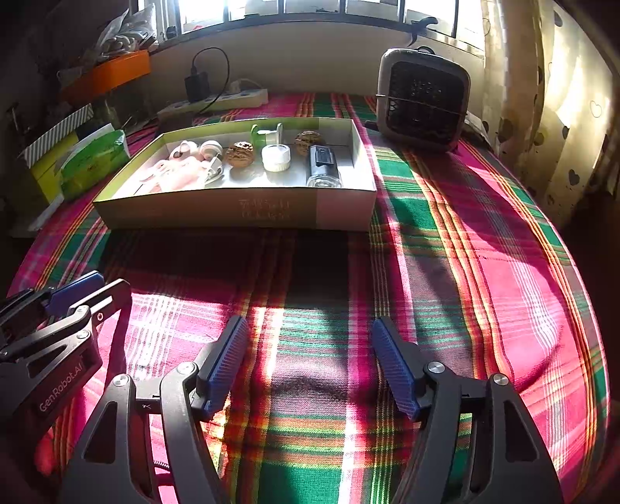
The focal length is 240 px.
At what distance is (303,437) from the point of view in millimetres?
88

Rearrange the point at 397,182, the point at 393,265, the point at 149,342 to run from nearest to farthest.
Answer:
the point at 149,342
the point at 393,265
the point at 397,182

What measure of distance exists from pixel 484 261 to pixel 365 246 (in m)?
0.102

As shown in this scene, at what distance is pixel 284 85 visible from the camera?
1.528 feet

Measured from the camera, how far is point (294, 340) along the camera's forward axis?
12.0cm

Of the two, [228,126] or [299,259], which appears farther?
[228,126]

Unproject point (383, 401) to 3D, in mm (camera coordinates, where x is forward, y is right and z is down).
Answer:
(98, 37, 69)

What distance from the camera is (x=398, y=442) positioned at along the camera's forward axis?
0.275ft

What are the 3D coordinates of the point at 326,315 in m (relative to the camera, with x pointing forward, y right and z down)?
(0.129, 0.010, 0.030)

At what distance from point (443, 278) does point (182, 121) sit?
18.39 inches

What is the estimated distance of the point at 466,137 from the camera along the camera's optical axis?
0.341 metres

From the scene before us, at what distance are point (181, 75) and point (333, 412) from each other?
727 millimetres

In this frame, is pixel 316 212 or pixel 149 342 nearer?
pixel 149 342

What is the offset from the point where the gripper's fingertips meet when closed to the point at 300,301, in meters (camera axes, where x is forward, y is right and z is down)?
(0.006, -0.006, -0.013)

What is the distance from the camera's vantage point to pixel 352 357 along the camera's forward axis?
114mm

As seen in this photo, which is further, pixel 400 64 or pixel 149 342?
pixel 400 64

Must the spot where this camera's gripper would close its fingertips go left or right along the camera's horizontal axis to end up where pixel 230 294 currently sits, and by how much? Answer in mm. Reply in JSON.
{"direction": "left", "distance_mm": 48}

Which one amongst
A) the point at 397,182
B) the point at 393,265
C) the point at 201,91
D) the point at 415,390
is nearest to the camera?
the point at 415,390

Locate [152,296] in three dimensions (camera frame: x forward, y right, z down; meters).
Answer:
(0.134, -0.105, 0.024)

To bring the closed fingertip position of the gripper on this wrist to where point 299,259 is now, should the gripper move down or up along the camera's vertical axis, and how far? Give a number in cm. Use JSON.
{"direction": "up", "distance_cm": 3.7}

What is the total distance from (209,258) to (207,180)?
3.78 inches

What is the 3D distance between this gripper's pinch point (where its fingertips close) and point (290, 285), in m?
0.027

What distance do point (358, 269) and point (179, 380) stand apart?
11.7cm

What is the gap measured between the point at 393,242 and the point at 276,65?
21.26 inches

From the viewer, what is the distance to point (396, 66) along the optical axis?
0.644ft

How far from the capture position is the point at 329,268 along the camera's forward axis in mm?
149

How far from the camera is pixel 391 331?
97mm
